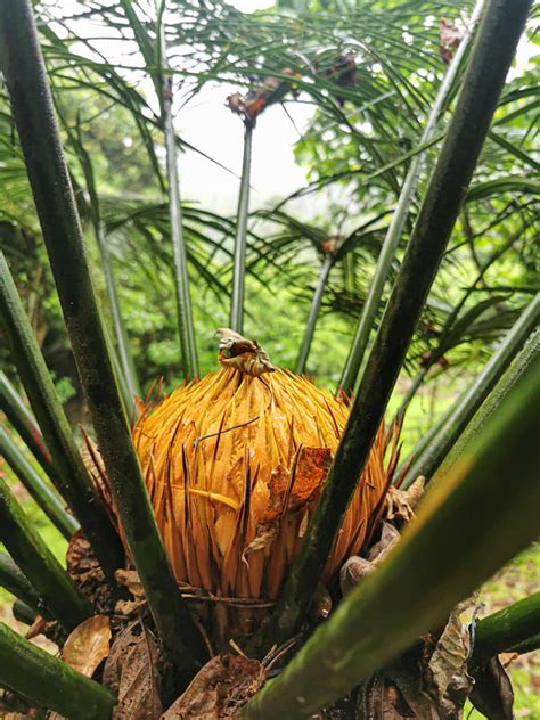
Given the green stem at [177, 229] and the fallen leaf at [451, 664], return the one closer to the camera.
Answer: the fallen leaf
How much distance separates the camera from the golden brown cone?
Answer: 0.778 m
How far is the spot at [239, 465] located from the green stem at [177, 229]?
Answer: 0.389 m
